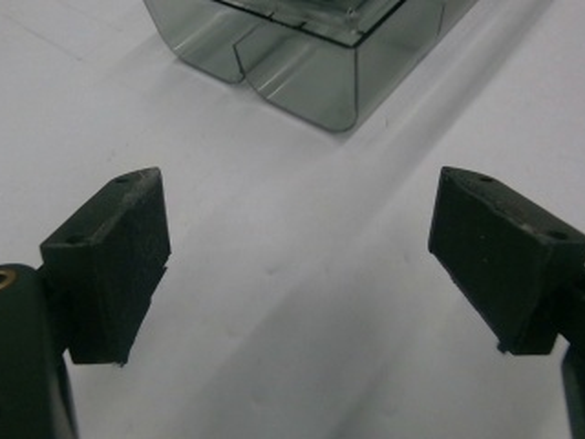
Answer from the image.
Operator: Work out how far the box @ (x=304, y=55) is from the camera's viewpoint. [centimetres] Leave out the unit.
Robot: 13.8
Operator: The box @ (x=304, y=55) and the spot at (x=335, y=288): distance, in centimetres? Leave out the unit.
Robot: 8.0
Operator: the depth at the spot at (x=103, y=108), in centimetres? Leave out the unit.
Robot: 19.6
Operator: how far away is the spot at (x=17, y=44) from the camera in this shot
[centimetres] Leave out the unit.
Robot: 24.2
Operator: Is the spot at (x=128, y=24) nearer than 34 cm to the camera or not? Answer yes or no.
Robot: yes
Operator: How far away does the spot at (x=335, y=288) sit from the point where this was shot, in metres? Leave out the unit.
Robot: 0.131
